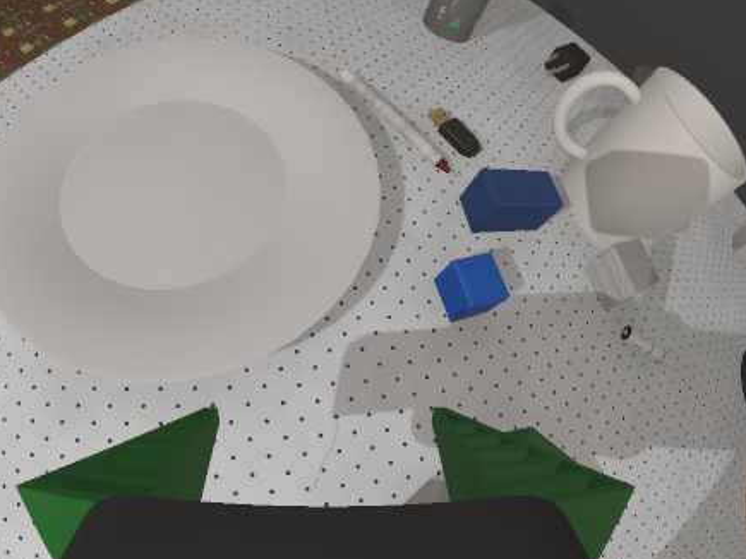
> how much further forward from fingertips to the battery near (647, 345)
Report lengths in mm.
Something like 94 mm.
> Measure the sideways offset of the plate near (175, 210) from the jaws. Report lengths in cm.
7.2 cm to the left or so.
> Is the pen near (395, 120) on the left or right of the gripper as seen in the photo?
That's right.
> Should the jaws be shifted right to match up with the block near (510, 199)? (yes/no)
Yes.
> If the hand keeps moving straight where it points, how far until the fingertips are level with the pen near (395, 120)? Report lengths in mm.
Approx. 160 mm.
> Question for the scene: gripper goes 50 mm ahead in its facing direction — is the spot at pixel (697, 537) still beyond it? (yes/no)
No.
